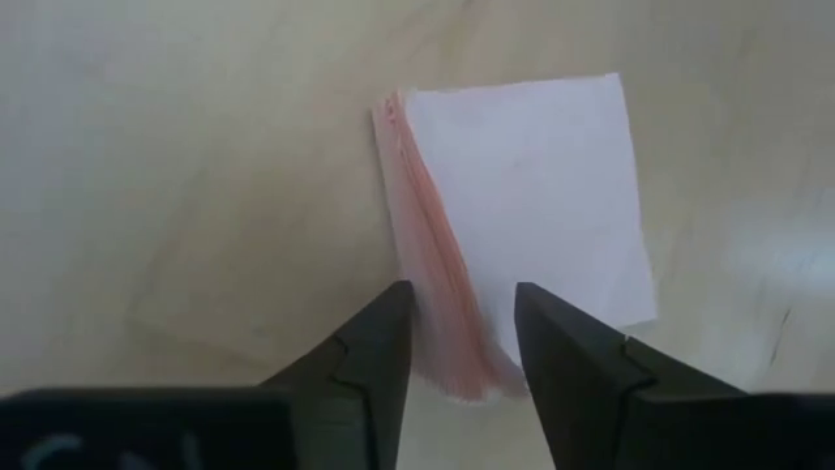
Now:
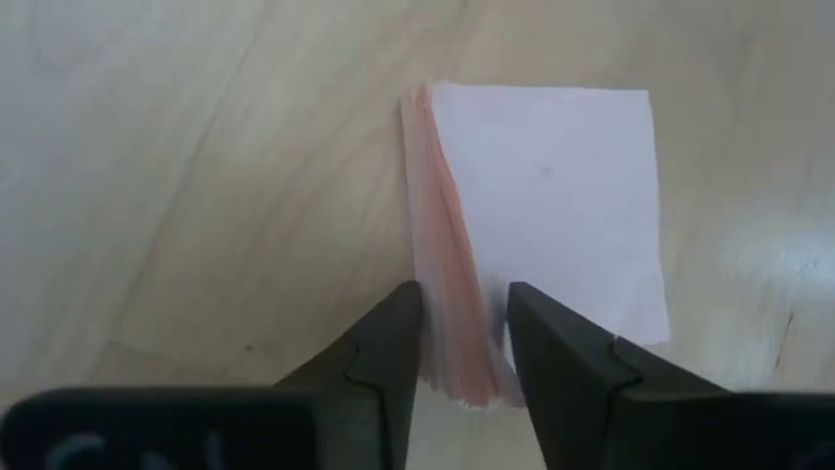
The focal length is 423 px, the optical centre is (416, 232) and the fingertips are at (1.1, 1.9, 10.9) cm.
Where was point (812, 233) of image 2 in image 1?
[806, 234]
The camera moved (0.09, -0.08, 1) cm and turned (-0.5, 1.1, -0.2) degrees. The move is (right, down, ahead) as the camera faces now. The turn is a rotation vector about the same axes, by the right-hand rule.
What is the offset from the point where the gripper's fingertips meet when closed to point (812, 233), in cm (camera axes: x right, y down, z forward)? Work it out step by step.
Same point in image 1: (806, 234)
Lens distortion: small
Without the rotation = (806, 234) rotated by (0.5, -1.1, 0.2) degrees = (791, 232)
Disparity in x = 791 − 812 = -21 px
Pixels from centre = 791 − 416 = 375 px
Depth = (focal length × move right − pixels from centre × move ahead) ÷ disparity = (423 × 0.09 − 375 × 1) ÷ (-21) = (38.07 − 375) ÷ (-21) = -336.93 ÷ (-21) = 16.0 cm
Right of the camera = (x − centre x) × depth ÷ focal length = (812 − 416) × 16.0 ÷ 423 = 15.0 cm
Down from the camera = (y − centre y) × depth ÷ focal length = (233 − 232) × 16.0 ÷ 423 = 0.0 cm
From the fingertips = (right, down, depth) − fingertips = (15.0, 0.0, 16.0) − (1.1, 1.9, 10.9) = (13.9, -1.9, 5.1) cm
Would the fingertips close on that exact spot? no
